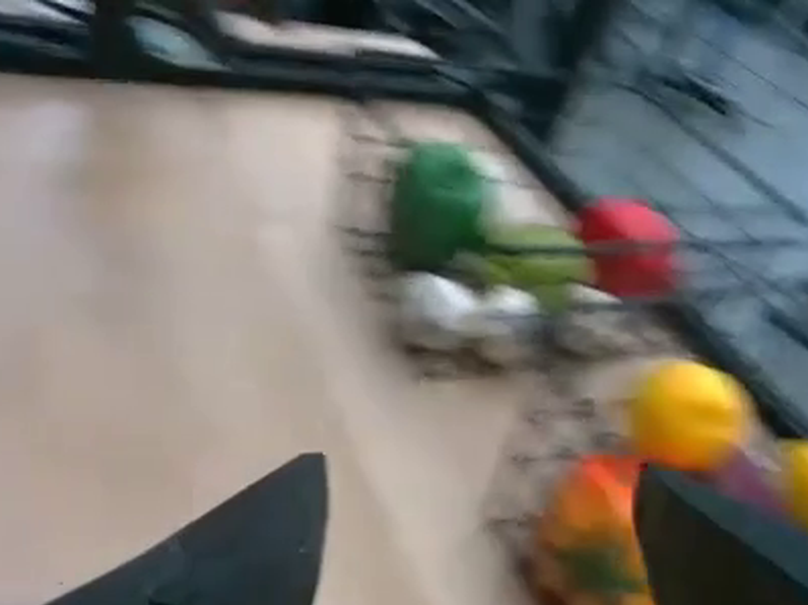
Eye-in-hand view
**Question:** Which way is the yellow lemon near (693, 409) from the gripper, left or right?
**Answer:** Right

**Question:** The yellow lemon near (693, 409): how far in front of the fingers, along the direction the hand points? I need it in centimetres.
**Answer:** Roughly 16.8 centimeters

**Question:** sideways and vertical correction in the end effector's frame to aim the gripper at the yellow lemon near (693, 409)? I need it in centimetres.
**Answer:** Right: 10.7 centimeters, then down: 6.1 centimeters

